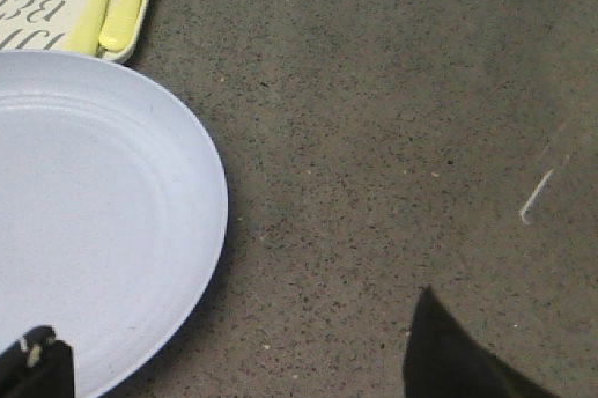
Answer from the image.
### In 3D, how far are the fingertips from the plate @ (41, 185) in centimeters? Tell me briefly.
Looks like 22.8 cm.

